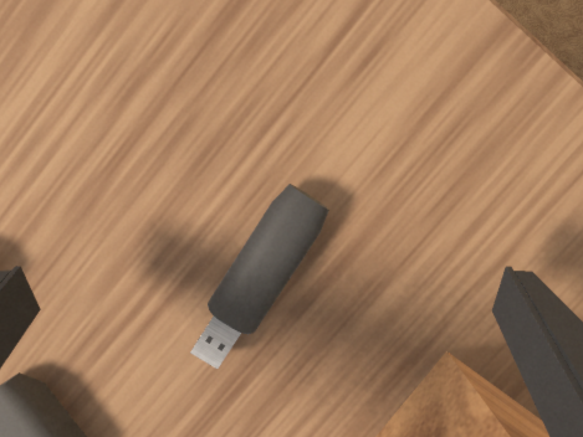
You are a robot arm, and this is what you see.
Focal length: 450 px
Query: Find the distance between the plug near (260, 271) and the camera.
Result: approximately 4.2in
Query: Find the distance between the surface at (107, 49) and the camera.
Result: approximately 4.5in
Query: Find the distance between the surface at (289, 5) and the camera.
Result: approximately 4.4in
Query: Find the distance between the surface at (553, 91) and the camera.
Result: approximately 4.4in
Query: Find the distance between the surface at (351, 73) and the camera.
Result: approximately 4.4in
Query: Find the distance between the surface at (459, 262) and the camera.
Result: approximately 4.6in
